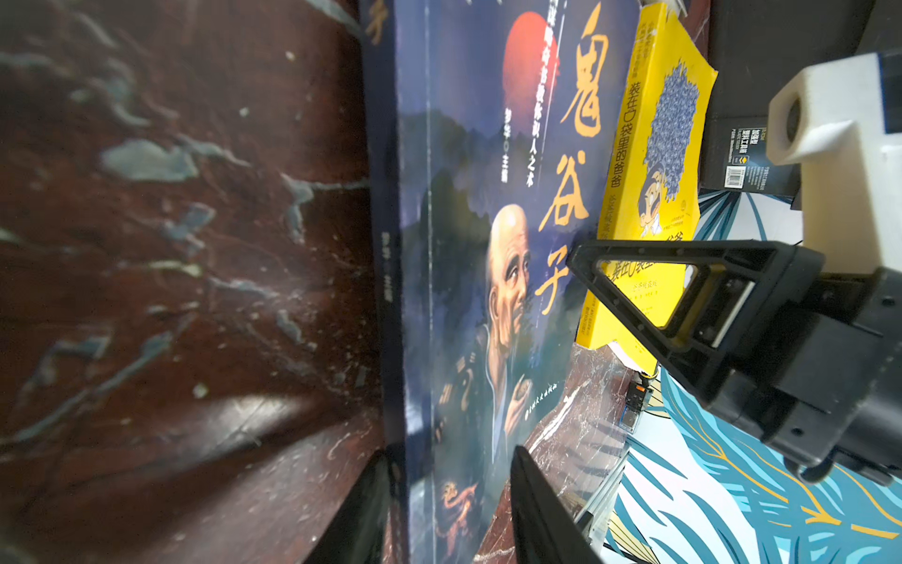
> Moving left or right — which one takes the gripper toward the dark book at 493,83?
Right
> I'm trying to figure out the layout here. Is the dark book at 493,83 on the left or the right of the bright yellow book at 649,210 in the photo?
Left
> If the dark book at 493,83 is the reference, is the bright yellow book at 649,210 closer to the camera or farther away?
Farther
